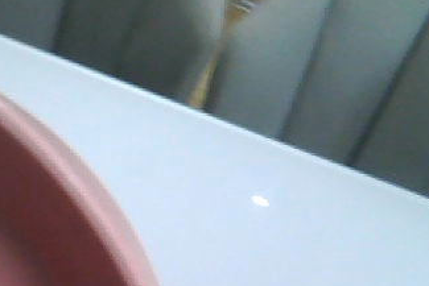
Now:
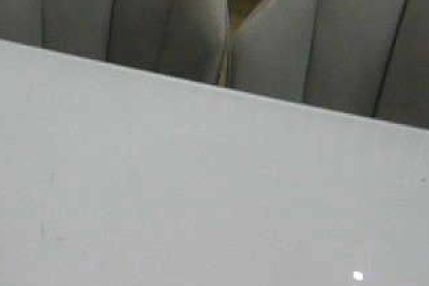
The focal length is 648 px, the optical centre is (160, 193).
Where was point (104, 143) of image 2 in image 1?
hidden
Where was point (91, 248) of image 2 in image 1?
out of view
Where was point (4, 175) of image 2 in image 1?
out of view
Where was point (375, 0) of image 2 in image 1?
[396, 12]
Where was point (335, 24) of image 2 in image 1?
[347, 33]
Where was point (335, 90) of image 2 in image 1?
[333, 108]
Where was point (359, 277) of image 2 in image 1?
out of view
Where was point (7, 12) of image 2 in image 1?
out of view
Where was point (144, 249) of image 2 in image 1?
out of view
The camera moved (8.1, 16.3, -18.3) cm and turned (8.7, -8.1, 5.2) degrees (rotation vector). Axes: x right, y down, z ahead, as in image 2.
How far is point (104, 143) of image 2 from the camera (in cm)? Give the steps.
Match in image 1: hidden, so can't triangulate
Estimated depth ~ 73.7 cm
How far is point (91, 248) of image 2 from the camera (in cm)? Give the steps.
Match in image 1: out of view, so can't triangulate
Estimated depth ~ 57.3 cm
